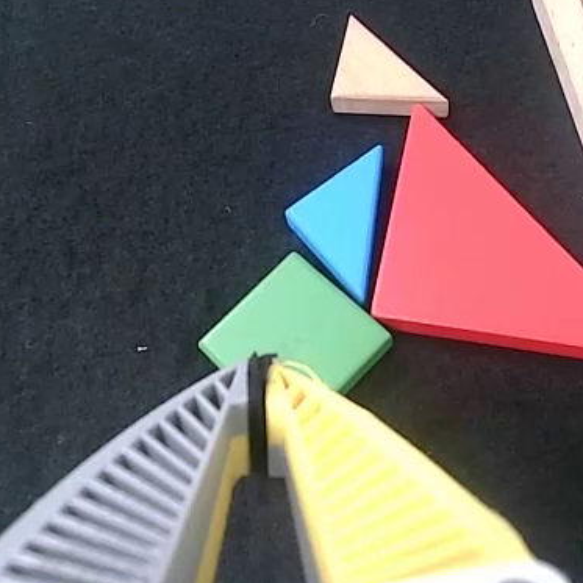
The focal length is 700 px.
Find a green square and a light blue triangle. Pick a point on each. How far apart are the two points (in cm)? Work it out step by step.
Green square: pixel (296, 330), depth ≈ 16.9 cm
Light blue triangle: pixel (341, 218), depth ≈ 18.0 cm
Gap in the image plane ≈ 3.0 cm
Depth gap = 18.0 - 16.9 = 1.1 cm
Straight-line distance = sqrt(gap in the image plane^2 + depth gap^2) = sqrt(3.0^2 + 1.1^2) = 3.2 cm
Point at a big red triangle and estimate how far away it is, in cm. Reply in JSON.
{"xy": [490, 258], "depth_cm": 16.9}
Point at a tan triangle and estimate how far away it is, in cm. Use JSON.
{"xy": [380, 74], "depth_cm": 20.1}
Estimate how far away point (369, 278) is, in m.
0.179
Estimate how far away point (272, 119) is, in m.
0.208
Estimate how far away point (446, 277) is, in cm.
16.9
